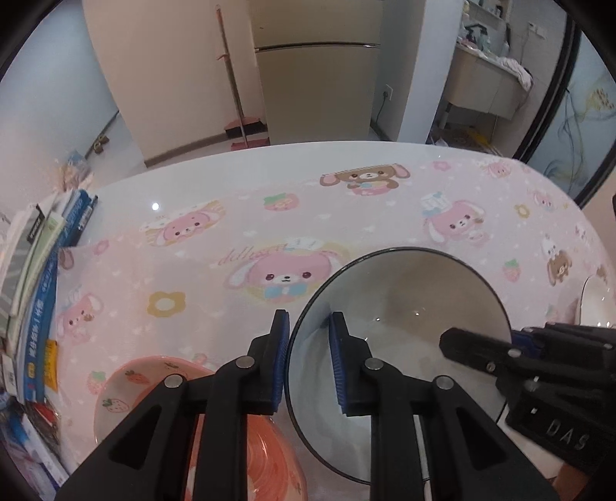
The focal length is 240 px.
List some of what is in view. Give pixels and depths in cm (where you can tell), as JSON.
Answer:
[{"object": "table", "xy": [193, 181], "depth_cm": 23.1}, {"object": "pink cartoon-animal tablecloth", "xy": [385, 220], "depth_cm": 19.9}, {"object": "white bowl", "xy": [404, 308], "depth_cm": 13.6}, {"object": "beige two-door refrigerator", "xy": [320, 77], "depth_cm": 77.2}, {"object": "cluttered counter", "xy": [485, 73]}]

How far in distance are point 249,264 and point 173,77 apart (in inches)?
55.67

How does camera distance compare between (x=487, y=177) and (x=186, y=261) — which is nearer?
(x=186, y=261)

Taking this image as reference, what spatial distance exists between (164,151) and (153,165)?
166mm

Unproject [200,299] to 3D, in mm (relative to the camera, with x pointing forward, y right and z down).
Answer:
(167, -81, 32)

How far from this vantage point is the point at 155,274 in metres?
0.178

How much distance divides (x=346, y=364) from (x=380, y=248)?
0.126m

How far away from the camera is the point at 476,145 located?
1465 millimetres

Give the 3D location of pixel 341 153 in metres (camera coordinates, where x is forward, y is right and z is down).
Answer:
(0.245, 0.039, -0.116)

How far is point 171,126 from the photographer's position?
3.817 feet

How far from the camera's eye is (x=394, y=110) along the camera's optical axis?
114.1 cm

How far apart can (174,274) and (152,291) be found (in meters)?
0.026

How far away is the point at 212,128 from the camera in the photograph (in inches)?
49.76

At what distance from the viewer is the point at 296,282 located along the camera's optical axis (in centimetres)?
17.4

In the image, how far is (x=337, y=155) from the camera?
0.244 m

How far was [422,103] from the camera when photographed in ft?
3.297

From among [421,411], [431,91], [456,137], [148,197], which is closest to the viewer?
[421,411]

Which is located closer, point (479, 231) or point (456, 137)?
point (479, 231)
